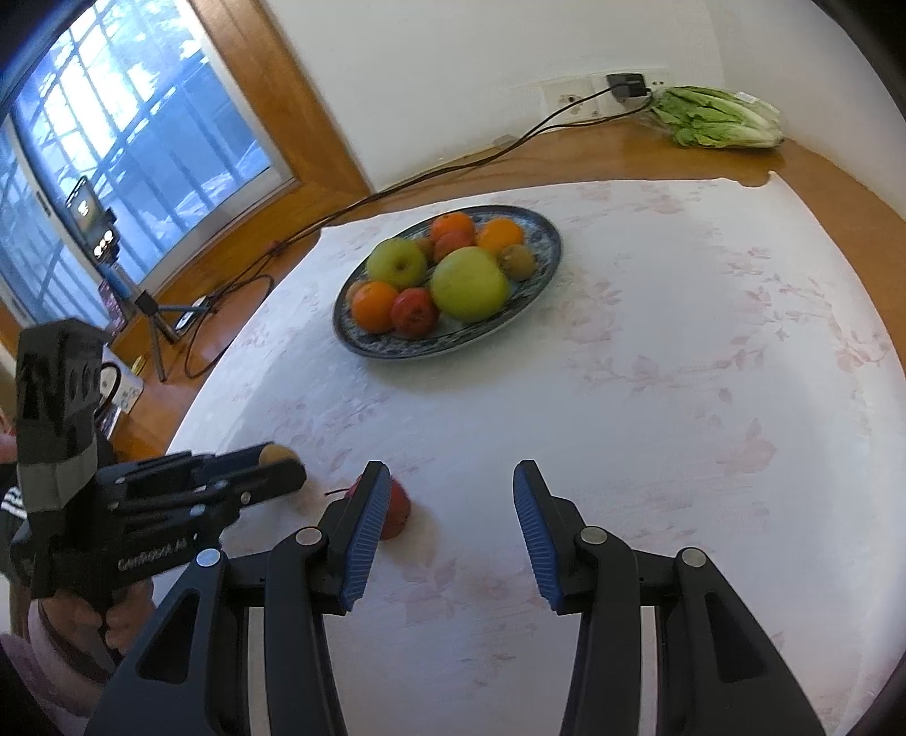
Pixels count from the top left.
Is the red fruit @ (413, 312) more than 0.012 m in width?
Yep.

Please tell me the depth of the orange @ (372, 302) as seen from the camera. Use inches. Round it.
I'd say 9 in.

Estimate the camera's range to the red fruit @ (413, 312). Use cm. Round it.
The camera is 20 cm from the red fruit @ (413, 312).

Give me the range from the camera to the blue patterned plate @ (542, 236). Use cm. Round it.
Looks like 23 cm.

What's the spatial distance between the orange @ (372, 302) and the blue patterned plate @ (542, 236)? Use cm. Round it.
About 13 cm apart.

